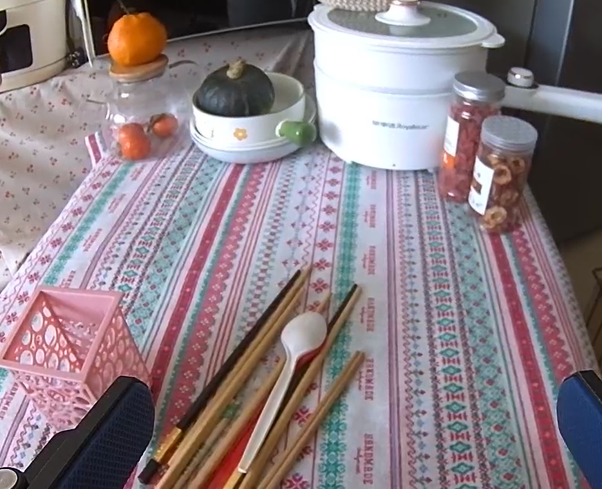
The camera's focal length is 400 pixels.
Estimate the distance from the camera to the spot at pixel 431,62.
484 mm.
Report the depth value at the spot at pixel 55,354.
329 mm.
How long would a straight line from the spot at pixel 545,444 to the spot at pixel 113,118 be?
644 mm.
Do you think the spot at pixel 545,444 or the spot at pixel 371,121 is closer to the camera?
The spot at pixel 545,444.
camera to the spot at pixel 113,118 distance pls
624 mm.
I'd like the distance from the camera to the spot at pixel 420,383.
365 mm.
Where along the depth axis is the spot at pixel 239,432, counting from the camera?
335 mm.
